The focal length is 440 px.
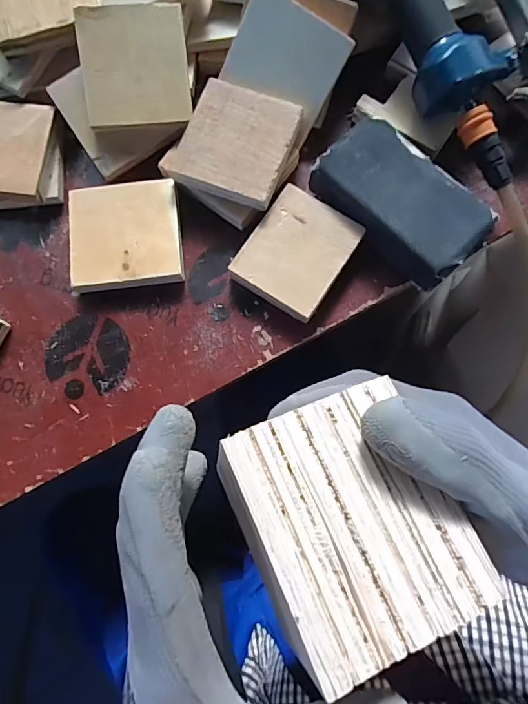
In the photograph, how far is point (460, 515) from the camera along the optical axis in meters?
0.165

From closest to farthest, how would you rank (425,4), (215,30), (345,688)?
(345,688), (425,4), (215,30)

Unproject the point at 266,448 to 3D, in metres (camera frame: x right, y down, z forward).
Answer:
(0.001, 0.037, 0.169)

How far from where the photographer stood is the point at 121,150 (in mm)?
382

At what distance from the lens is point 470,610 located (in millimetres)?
154

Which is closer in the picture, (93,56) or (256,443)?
(256,443)

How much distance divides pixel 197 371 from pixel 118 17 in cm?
28.9

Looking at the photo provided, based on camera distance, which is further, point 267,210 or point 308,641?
point 267,210

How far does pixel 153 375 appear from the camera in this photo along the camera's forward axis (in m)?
0.363

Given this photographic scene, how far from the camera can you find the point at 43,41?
0.373m

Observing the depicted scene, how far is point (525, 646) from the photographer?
0.313 metres

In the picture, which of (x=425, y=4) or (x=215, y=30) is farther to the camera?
(x=215, y=30)

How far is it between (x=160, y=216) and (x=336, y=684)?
1.100ft

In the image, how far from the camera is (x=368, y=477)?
168 millimetres

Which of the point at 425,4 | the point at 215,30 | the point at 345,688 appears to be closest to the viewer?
the point at 345,688

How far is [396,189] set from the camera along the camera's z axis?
0.347 metres

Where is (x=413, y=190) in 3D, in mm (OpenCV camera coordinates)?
(117, -126, 347)

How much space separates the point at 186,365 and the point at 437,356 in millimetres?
478

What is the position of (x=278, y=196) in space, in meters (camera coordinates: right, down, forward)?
(0.012, -0.128, 0.366)

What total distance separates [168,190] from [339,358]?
0.702 m

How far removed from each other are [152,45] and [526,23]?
0.993ft

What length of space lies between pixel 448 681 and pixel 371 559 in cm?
22.0

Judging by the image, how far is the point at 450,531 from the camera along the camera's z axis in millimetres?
163
